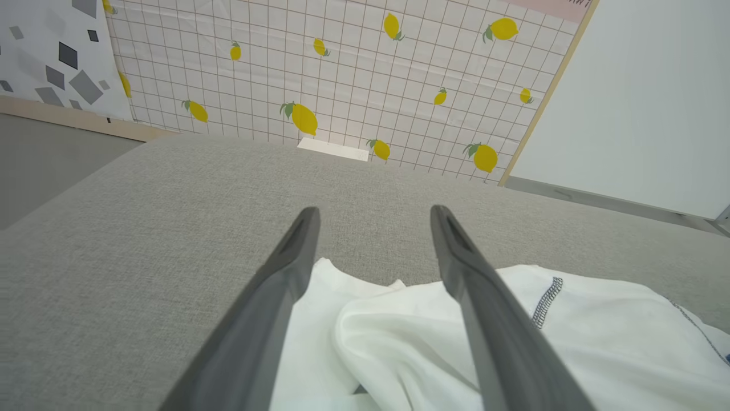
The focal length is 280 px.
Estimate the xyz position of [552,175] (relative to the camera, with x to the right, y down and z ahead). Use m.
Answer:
(0.746, -0.081, 1.069)

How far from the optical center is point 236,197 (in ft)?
0.881

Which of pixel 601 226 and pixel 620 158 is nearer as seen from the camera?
pixel 601 226

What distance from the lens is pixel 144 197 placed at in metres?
0.252

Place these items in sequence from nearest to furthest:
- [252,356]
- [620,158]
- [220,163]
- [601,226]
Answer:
[252,356] < [220,163] < [601,226] < [620,158]

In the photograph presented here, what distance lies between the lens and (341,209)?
27.7cm

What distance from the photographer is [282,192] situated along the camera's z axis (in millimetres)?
287

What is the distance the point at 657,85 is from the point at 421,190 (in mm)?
1098

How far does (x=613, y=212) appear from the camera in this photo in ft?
1.335

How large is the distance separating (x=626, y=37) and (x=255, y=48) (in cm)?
108.8

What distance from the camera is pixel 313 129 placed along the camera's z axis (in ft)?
2.813

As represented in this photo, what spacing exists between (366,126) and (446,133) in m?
0.243

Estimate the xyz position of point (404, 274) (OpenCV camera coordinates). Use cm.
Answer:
(3.4, 6.3, 22.2)

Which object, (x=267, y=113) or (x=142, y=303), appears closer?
(x=142, y=303)

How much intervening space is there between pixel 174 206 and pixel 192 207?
15 millimetres

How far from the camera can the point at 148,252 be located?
0.666 feet

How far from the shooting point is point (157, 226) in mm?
225
